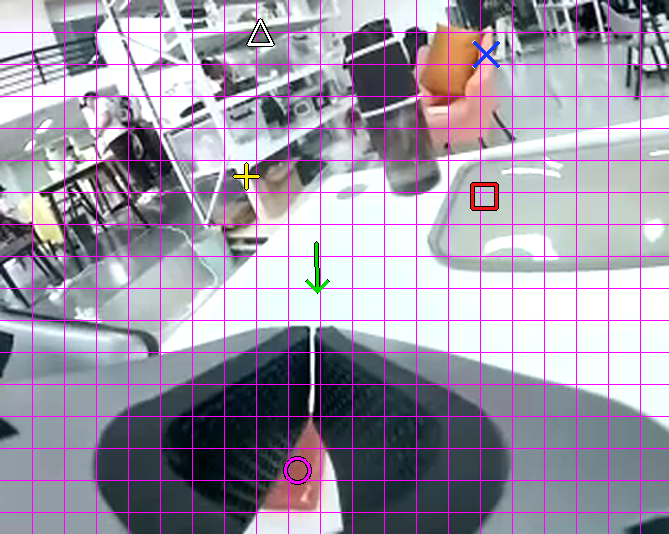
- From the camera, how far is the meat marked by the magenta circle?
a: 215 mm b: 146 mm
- a
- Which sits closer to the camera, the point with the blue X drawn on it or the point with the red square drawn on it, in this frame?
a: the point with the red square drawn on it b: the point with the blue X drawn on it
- a
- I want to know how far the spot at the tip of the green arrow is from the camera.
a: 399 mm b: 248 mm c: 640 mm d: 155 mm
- a
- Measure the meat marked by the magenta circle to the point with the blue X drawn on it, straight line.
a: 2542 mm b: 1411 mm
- a
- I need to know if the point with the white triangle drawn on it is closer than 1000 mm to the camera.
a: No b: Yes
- a
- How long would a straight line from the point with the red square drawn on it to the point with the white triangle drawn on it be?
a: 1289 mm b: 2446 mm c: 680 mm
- b
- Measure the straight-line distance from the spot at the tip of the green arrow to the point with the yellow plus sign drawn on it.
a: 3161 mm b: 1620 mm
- b
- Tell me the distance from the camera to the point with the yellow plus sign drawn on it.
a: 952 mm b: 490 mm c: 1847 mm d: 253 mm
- c
